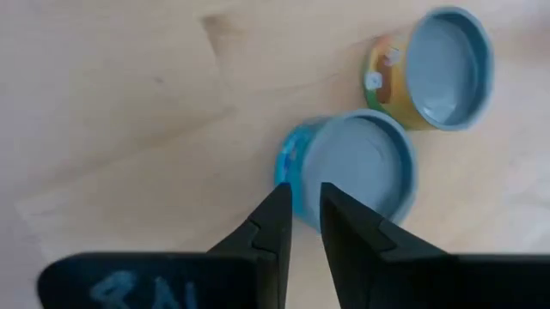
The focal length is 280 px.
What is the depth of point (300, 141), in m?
0.125
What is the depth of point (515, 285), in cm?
3.4
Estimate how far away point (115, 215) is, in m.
0.122
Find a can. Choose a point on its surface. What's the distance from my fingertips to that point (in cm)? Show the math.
Where the fingertips would meet: at (300, 199), depth ≈ 10.9 cm
Can: at (428, 65), depth ≈ 14.9 cm
Forward = object depth - fingertip depth = 14.9 - 10.9 = 4.0 cm
Right of the fingertips ≈ 7.3 cm
Down from the fingertips ≈ -6.6 cm
Total distance = √(forward² + right² + down²) = √(4.0² + 7.3² + (-6.6)²) = 10.6 cm
